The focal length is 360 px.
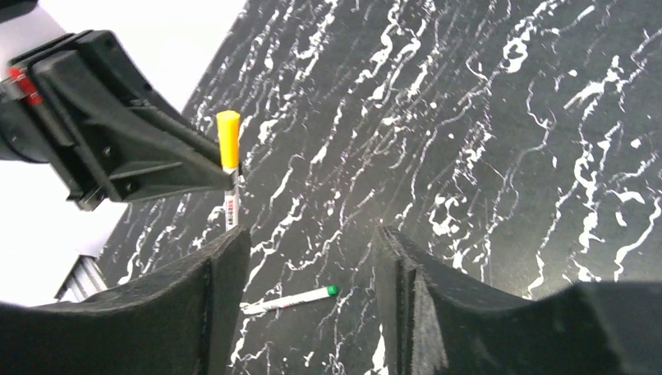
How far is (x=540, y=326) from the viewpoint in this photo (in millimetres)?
42

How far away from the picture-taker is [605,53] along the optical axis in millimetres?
333

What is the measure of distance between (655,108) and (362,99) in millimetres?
292

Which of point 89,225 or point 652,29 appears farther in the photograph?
point 89,225

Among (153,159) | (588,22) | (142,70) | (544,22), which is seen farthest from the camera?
(142,70)

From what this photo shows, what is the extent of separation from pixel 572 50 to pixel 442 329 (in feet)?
1.294

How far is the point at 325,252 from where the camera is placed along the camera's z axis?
411mm

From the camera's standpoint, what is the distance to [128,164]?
9.38 inches

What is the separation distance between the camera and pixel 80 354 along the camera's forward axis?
0.163ft

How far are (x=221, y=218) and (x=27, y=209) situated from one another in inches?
14.42

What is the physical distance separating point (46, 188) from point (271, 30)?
48.4 centimetres

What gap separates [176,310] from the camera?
0.242 feet

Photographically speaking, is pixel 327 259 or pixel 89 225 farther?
pixel 89 225

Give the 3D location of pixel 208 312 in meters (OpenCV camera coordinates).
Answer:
(-0.033, 0.033, 0.094)

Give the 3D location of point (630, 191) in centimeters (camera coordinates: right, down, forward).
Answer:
(24.1, 0.3, 28.4)

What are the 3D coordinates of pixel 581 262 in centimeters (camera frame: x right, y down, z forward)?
(20.1, 6.0, 28.3)

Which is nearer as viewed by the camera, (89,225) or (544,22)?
(544,22)

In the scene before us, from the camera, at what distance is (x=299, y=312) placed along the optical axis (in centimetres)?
39.9

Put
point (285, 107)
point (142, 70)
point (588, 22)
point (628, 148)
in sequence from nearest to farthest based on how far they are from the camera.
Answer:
1. point (628, 148)
2. point (588, 22)
3. point (285, 107)
4. point (142, 70)

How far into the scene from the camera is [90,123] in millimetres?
212

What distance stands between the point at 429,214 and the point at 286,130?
257 mm

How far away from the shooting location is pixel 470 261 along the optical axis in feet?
1.073

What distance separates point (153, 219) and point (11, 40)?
47.1cm
